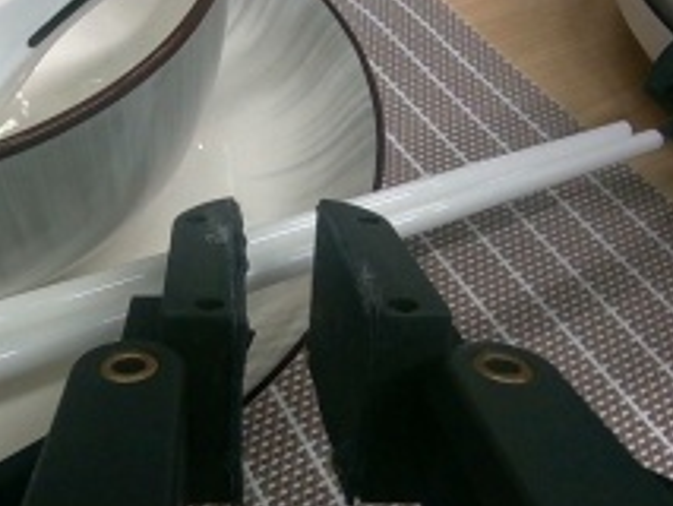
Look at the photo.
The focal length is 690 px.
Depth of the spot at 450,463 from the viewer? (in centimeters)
about 7.3 centimeters
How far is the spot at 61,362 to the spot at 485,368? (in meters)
about 0.058 meters
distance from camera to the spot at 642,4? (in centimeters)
about 18.7 centimeters
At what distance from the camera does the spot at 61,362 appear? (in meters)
about 0.095 meters
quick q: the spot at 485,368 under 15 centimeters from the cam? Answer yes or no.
yes
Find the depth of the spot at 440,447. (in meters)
about 0.075 meters
